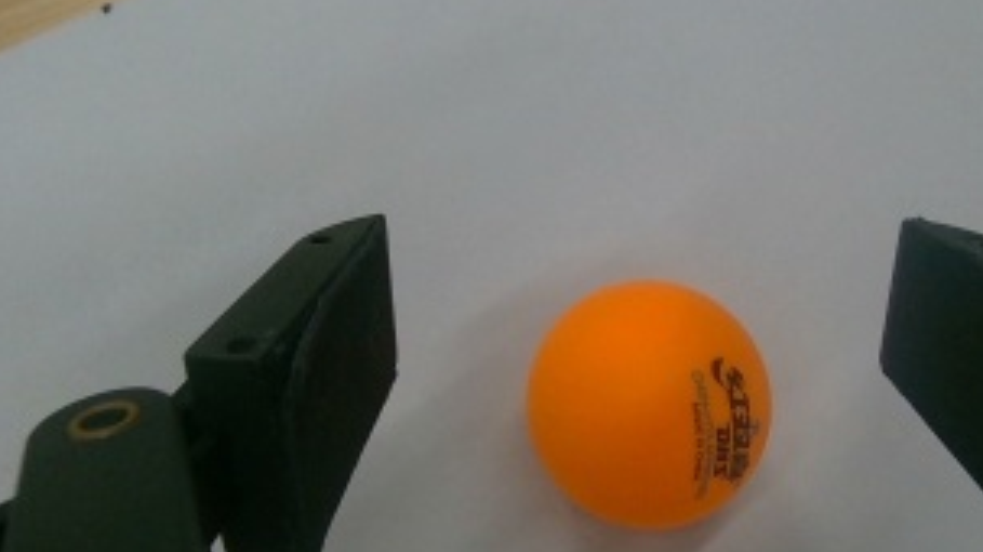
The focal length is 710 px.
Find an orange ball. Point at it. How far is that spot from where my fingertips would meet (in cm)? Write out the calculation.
Where the fingertips would meet: at (630, 266), depth ≈ 11.2 cm
Orange ball: at (650, 404), depth ≈ 10.3 cm
Ahead = object depth - fingertip depth = 10.3 - 11.2 = -0.9 cm
Right of the fingertips ≈ 0.2 cm
Down from the fingertips ≈ 2.0 cm
Distance = √(ahead² + right² + down²) = √((-0.9)² + 0.2² + 2.0²) = 2.2 cm
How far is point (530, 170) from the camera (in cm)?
16.4
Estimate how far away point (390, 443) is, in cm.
13.4
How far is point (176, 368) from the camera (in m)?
0.14
